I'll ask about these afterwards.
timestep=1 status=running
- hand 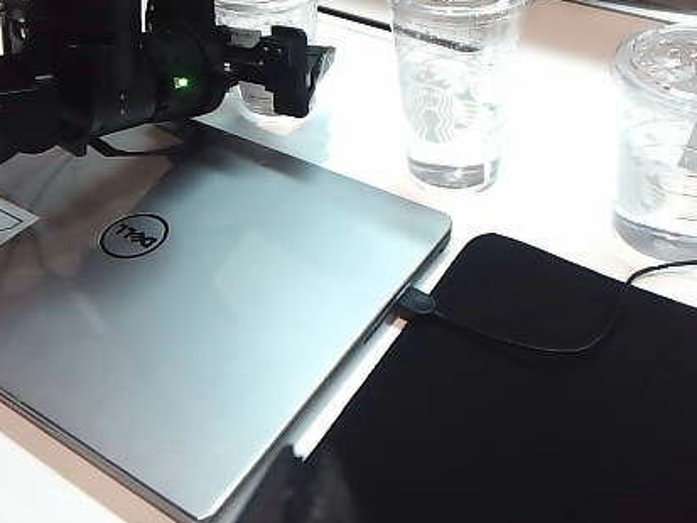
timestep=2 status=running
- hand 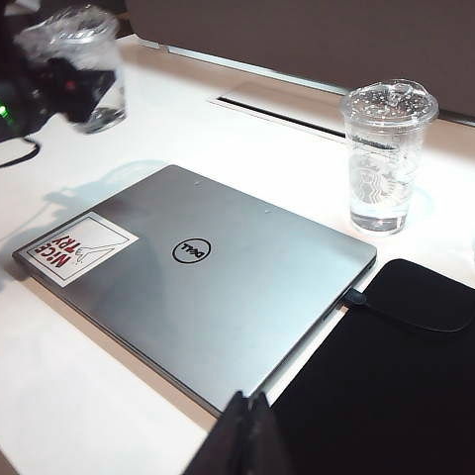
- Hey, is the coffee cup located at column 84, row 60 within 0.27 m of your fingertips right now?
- No
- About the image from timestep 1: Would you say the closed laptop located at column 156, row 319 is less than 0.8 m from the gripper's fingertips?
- Yes
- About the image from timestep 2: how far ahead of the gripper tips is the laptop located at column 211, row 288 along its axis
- Roughly 0.276 m
